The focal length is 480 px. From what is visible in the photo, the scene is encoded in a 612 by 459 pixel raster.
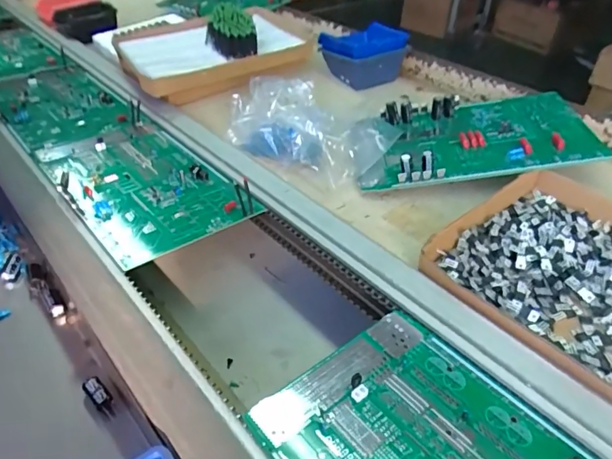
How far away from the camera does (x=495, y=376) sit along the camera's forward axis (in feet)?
1.35

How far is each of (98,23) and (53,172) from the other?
2.039 feet

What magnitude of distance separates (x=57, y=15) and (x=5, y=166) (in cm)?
72.6

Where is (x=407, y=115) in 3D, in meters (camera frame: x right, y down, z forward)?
(0.152, -0.171, 0.723)

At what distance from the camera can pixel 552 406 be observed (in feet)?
1.27

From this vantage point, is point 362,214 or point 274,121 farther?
point 274,121

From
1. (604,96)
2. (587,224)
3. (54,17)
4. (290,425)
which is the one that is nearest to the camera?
(290,425)

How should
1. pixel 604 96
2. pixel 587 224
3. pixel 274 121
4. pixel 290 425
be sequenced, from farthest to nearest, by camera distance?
pixel 604 96
pixel 274 121
pixel 587 224
pixel 290 425

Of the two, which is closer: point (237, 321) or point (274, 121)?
point (237, 321)

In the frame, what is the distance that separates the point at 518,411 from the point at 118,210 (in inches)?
18.85

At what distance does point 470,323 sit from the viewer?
44.5cm

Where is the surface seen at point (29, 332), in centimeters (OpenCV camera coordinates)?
(-28.7, 10.7, 50.4)

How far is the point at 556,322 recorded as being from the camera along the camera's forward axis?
0.45 meters

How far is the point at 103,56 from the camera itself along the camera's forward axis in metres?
1.03

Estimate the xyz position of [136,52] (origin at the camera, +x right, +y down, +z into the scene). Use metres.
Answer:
(-0.322, -0.335, 0.919)

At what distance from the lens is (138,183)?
640 mm

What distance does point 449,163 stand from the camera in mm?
644

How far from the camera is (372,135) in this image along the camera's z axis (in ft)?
2.30

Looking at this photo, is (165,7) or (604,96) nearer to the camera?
(165,7)

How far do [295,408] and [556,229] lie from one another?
0.35m

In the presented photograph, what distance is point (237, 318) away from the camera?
584 mm

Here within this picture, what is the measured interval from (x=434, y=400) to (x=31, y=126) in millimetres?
733

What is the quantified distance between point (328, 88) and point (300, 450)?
2.296 ft
